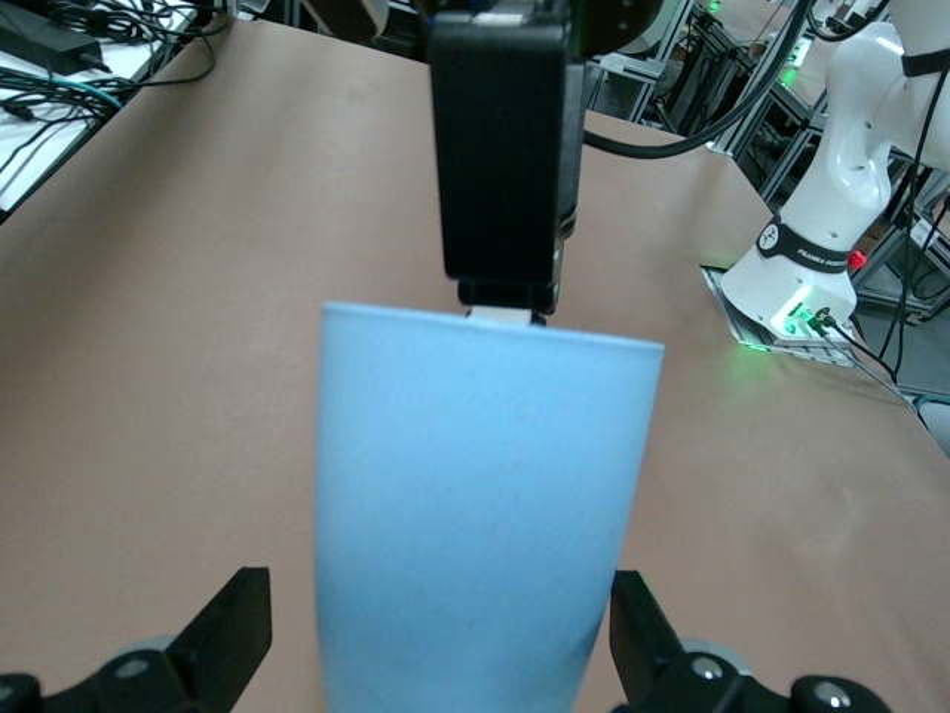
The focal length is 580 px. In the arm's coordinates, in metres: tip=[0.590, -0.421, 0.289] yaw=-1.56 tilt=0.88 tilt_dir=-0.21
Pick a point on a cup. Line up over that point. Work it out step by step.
Cup: pixel (483, 505)
Spot straight below the gripper: (443, 580)
Gap right in the image ≈ 0.000 m
Gap up in the image ≈ -0.002 m
Image right, in the arm's axes = (cos(yaw), sin(yaw)) = (cos(-1.56), sin(-1.56)) = (0.011, -1.000)
Image up, in the arm's axes = (-sin(yaw), cos(yaw)) = (1.000, 0.011)
Move = gap right × image right + gap up × image up = 0.000 × (0.011, -1.000) + (-0.002) × (1.000, 0.011) = (-0.002, 0.000) m
Goal = tip + move = (0.590, -0.421) + (-0.002, 0.000) = (0.588, -0.421) m
Length of the move = √((-0.002)² + 0.000²) = 0.002 m
Lined up already (within 0.02 m)? 0.002 < 0.02, so yes
